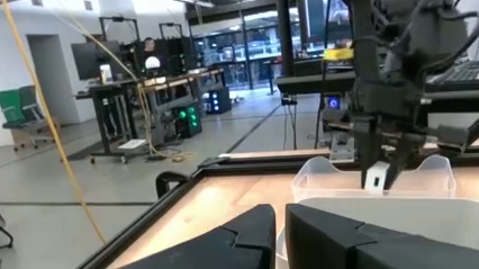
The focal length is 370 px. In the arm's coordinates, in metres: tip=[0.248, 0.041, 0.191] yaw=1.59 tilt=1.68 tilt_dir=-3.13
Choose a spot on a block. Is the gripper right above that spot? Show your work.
Block: at (372, 179)
Going straight down, the gripper lands: below the image
Error right in the image ≈ 0.145 m
Error up in the image ≈ 0.356 m
Image right, in the arm's axes = (cos(yaw), sin(yaw)) = (cos(1.59), sin(1.59)) = (-0.019, 1.000)
Image up, in the arm's axes = (-sin(yaw), cos(yaw)) = (-1.000, -0.019)
Move = error right × image right + error up × image up = 0.145 × (-0.019, 1.000) + 0.356 × (-1.000, -0.019) = (-0.359, 0.138) m
New position = tip + move = (0.248, 0.041) + (-0.359, 0.138) = (-0.111, 0.179) m
Length of the move = √((-0.359)² + 0.138²) = 0.385 m
Lined up (within 0.02 m)? 0.385 ≥ 0.02, so no
